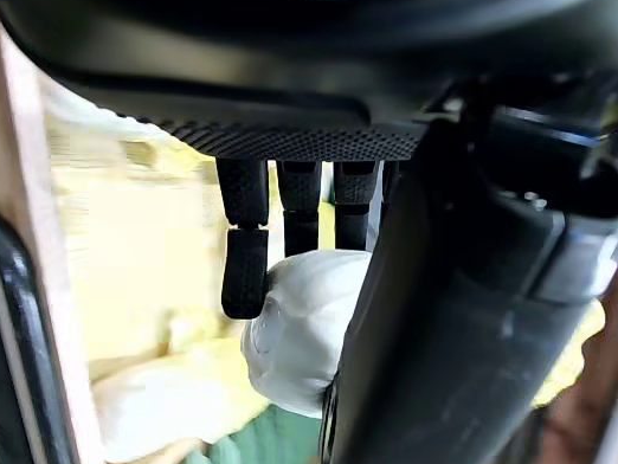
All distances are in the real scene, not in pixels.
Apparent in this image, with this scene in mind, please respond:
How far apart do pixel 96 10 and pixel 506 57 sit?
48mm

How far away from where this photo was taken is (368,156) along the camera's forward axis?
8.4 centimetres

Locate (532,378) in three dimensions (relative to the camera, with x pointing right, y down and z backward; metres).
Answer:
(0.031, 0.020, -0.047)

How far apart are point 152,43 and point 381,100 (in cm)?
3.1

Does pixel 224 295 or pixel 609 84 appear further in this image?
pixel 224 295

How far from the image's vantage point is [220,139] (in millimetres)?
77

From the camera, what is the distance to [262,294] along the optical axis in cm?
13.1

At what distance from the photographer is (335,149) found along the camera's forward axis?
8.1 centimetres

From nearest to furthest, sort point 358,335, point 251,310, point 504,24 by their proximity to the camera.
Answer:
point 504,24, point 358,335, point 251,310

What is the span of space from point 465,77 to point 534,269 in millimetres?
25

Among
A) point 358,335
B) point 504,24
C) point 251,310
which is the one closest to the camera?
point 504,24

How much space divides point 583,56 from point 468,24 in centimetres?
1.4

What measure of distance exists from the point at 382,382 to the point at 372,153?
1.98 inches

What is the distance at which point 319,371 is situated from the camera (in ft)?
0.363

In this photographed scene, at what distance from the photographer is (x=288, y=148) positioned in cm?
8.2

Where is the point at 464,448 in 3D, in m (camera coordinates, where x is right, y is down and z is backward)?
(0.026, 0.036, -0.056)

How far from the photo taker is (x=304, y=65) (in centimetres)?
4.9

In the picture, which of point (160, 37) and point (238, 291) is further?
point (238, 291)

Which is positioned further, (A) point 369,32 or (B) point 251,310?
(B) point 251,310

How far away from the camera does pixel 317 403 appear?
114mm

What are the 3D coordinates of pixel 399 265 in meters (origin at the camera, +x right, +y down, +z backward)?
(0.013, 0.005, -0.049)

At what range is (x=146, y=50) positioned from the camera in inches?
1.93

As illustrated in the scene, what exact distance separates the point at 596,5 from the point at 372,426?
6.5 centimetres
